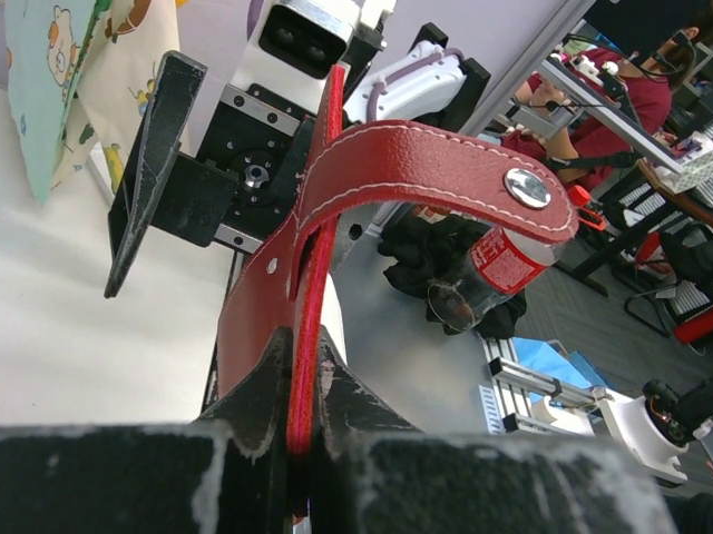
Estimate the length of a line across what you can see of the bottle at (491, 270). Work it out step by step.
True size ~ 10.5 cm
Opposite edges: (472, 246), (512, 296)
Size in pixels = sqrt((512 - 472)**2 + (296 - 246)**2) = 64 px
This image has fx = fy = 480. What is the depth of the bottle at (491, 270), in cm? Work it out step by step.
Distance from the camera = focal length * true size / size in pixels = 480 * 10.5 / 64 = 78.8 cm
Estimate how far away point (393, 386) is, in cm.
74.5
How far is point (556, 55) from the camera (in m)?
0.97
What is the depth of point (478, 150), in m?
0.10
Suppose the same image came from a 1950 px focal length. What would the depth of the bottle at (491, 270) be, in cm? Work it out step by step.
Distance from the camera = focal length * true size / size in pixels = 1950 * 10.5 / 64 = 319.9 cm
